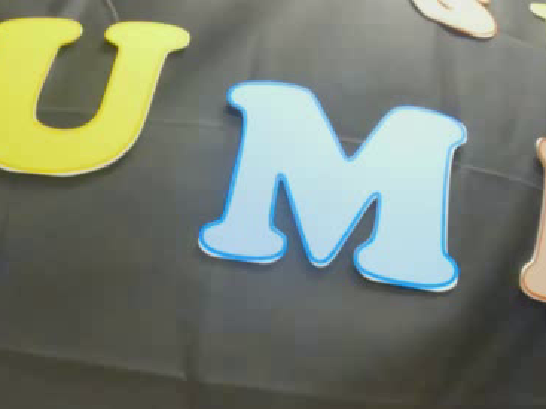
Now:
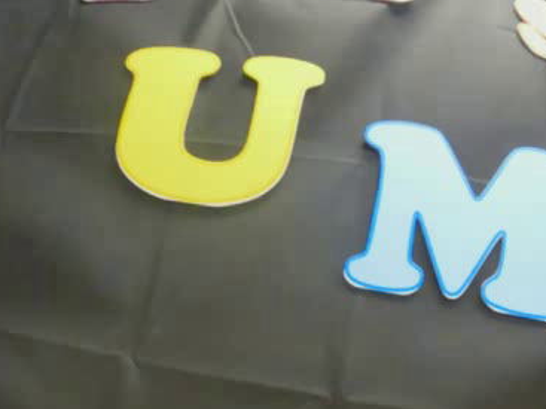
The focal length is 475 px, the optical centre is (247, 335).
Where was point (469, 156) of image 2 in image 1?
[342, 116]
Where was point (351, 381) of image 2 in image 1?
[208, 360]
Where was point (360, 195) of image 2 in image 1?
[220, 159]
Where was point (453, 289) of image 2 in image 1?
[320, 256]
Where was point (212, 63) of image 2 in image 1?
[73, 30]
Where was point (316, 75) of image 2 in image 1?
[180, 37]
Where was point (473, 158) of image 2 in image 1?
[347, 118]
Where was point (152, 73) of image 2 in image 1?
[11, 44]
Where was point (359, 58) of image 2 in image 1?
[231, 22]
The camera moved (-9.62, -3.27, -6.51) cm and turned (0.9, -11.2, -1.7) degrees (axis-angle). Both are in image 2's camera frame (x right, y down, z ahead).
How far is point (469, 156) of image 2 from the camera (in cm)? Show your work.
Same point in image 1: (342, 116)
Lens distortion: too large to triangulate
Estimated depth ≈ 74.8 cm
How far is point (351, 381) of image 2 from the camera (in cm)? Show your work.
Same point in image 1: (208, 360)
Lens distortion: too large to triangulate
Estimated depth ≈ 78.2 cm
